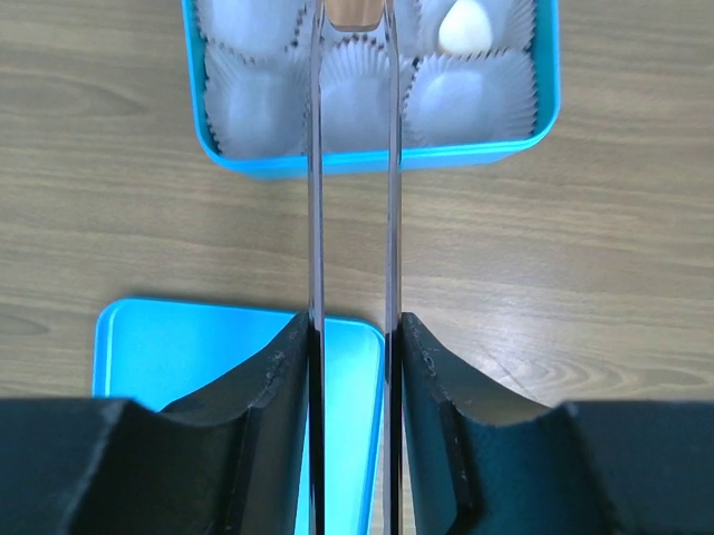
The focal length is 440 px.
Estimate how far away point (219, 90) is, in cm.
24.7
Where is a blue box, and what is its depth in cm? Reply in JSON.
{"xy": [547, 41], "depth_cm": 22.3}
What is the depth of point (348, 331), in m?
0.282
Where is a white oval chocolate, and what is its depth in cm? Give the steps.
Position in the image: (464, 30)
Edge pixels: (440, 27), (491, 27)
Size in the image = 491 − 440 = 51 px
Physical size ≈ 3.0 cm
Depth = focal length × physical size / size in the image = 440 × 3.0 / 51 = 25.9 cm
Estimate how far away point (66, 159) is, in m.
0.273
